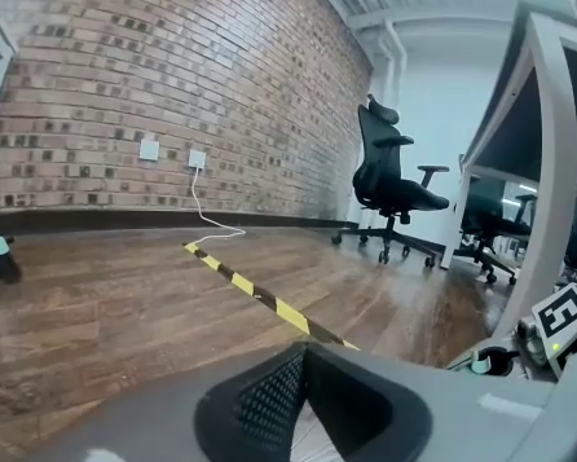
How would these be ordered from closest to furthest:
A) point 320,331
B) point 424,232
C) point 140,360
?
point 140,360, point 320,331, point 424,232

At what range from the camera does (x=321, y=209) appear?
202.8 centimetres

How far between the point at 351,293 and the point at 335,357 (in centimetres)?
49.5

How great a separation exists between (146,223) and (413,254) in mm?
1836

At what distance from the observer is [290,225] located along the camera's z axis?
1705 mm

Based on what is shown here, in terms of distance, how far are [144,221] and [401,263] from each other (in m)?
1.40

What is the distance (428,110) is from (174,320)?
279.0 centimetres

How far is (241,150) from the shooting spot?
1.20m

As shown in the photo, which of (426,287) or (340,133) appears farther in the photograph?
(340,133)

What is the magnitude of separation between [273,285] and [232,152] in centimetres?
95.5

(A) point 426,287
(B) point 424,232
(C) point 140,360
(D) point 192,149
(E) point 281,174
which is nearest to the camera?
(C) point 140,360

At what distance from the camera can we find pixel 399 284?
66.8 centimetres

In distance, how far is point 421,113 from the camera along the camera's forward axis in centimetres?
180.7

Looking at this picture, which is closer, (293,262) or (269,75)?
(293,262)

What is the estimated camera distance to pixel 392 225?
122.1 cm

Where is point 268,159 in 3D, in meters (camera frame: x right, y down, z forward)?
(-0.147, -0.514, 1.376)

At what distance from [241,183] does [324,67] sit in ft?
4.57

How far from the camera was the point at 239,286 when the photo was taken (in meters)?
0.48

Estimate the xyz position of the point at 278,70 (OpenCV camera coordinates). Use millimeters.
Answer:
(-88, -1171, 1217)

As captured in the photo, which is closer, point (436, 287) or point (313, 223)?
point (436, 287)

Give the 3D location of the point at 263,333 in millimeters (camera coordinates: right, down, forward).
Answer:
(-46, 179, 315)

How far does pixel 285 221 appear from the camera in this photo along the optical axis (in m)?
1.65

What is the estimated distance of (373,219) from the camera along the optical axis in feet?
7.60
